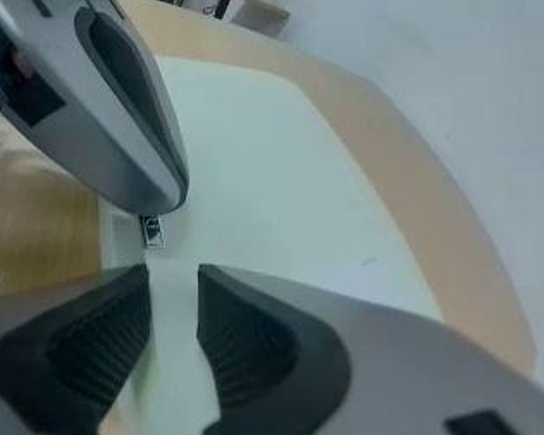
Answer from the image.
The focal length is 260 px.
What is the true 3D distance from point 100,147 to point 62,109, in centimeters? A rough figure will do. 2 centimeters
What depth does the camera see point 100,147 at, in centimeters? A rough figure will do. 8 centimeters
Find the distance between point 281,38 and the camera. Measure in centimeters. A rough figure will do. 137 centimeters
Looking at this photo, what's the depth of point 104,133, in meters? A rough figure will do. 0.08 meters
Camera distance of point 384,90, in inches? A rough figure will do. 38 inches
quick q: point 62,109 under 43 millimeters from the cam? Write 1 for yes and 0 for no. 0
